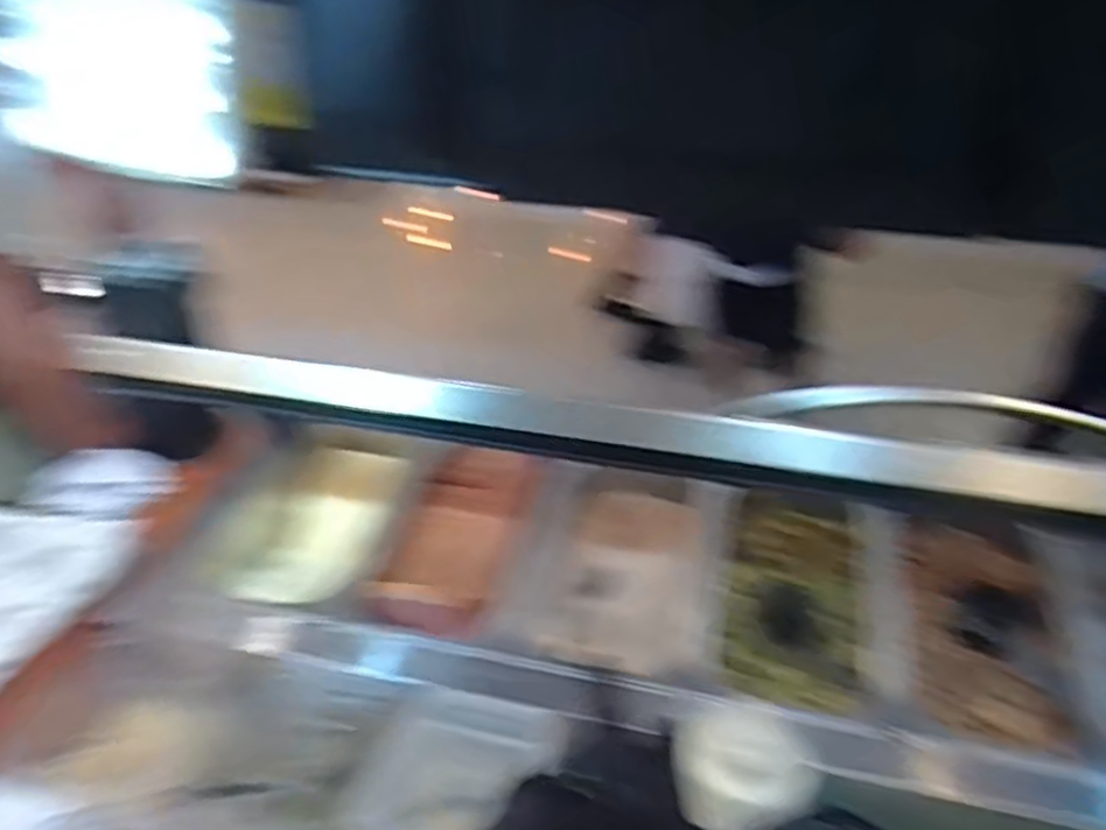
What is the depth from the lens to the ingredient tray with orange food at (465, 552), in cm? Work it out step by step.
Edge pixels: (510, 451), (410, 628)
Actual span parallel to the image plane ≈ 22.0 cm
Span in the image = sqrt((510 - 410)^2 + (628 - 451)^2) = 203 px
Focal length ≈ 850 px
Distance from the camera = focal length * actual span / span in the image = 850 * 22.0 / 203 = 92.1 cm
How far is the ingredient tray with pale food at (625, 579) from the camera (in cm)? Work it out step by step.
Edge pixels: (615, 483), (615, 670)
Actual span parallel to the image plane ≈ 20.1 cm
Span in the image = 670 - 483 = 187 px
Distance from the camera = focal length * actual span / span in the image = 850 * 20.1 / 187 = 91.4 cm
